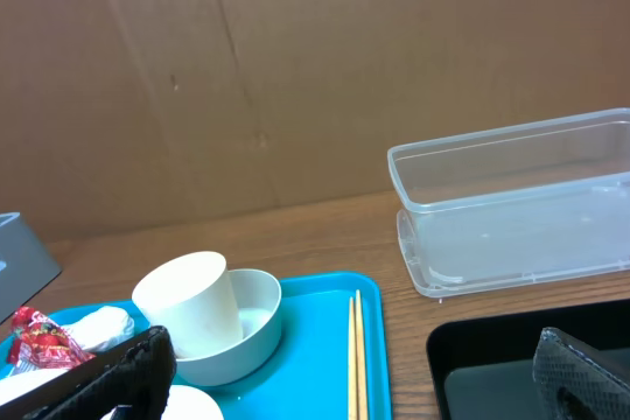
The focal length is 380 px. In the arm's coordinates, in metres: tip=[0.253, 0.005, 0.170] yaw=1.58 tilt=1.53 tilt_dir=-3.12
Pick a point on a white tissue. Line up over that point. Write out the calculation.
White tissue: at (105, 327)
Going straight down, the gripper lands: below the picture
Gap right in the picture: about -0.280 m
Gap up in the picture: about 0.210 m
Picture right, in the arm's axes = (cos(yaw), sin(yaw)) = (cos(1.58), sin(1.58)) = (-0.009, 1.000)
Picture up, in the arm's axes = (-sin(yaw), cos(yaw)) = (-1.000, -0.009)
Move = gap right * picture right + gap up * picture up = -0.280 * (-0.009, 1.000) + 0.210 * (-1.000, -0.009) = (-0.207, -0.282) m
Target = tip + move = (0.253, 0.005) + (-0.207, -0.282) = (0.046, -0.277) m
Distance to move = sqrt((-0.207)^2 + (-0.282)^2) = 0.350 m
Lined up already (within 0.02 m)? 0.350 >= 0.02, so no
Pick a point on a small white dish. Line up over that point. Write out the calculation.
Small white dish: at (214, 369)
Going straight down, the gripper lands: below the picture
Gap right in the picture: about -0.141 m
Gap up in the picture: about 0.140 m
Picture right, in the arm's axes = (cos(yaw), sin(yaw)) = (cos(1.58), sin(1.58)) = (-0.009, 1.000)
Picture up, in the arm's axes = (-sin(yaw), cos(yaw)) = (-1.000, -0.009)
Move = gap right * picture right + gap up * picture up = -0.141 * (-0.009, 1.000) + 0.140 * (-1.000, -0.009) = (-0.139, -0.142) m
Target = tip + move = (0.253, 0.005) + (-0.139, -0.142) = (0.114, -0.137) m
Distance to move = sqrt((-0.139)^2 + (-0.142)^2) = 0.199 m
Lined up already (within 0.02 m)? 0.199 >= 0.02, so no
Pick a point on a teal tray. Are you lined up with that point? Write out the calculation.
Teal tray: at (294, 389)
Going straight down, the gripper lands: below the picture
Gap right in the picture: about -0.083 m
Gap up in the picture: about 0.141 m
Picture right, in the arm's axes = (cos(yaw), sin(yaw)) = (cos(1.58), sin(1.58)) = (-0.009, 1.000)
Picture up, in the arm's axes = (-sin(yaw), cos(yaw)) = (-1.000, -0.009)
Move = gap right * picture right + gap up * picture up = -0.083 * (-0.009, 1.000) + 0.141 * (-1.000, -0.009) = (-0.140, -0.084) m
Target = tip + move = (0.253, 0.005) + (-0.140, -0.084) = (0.113, -0.079) m
Distance to move = sqrt((-0.140)^2 + (-0.084)^2) = 0.163 m
Lined up (within 0.02 m)? 0.163 >= 0.02, so no
